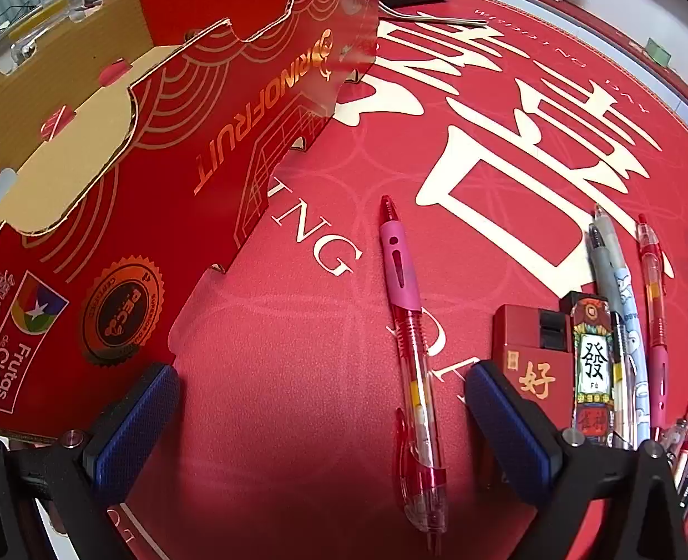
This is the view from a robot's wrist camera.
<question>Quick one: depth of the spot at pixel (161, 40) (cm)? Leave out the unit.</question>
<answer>24.9</answer>
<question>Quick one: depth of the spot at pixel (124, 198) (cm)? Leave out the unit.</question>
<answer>6.8</answer>
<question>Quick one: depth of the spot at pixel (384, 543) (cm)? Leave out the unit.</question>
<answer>8.9</answer>
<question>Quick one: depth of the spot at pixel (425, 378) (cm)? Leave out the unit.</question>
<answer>11.1</answer>
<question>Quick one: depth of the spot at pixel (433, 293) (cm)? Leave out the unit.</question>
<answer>13.3</answer>
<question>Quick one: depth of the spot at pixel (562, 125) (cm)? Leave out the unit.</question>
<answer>19.3</answer>
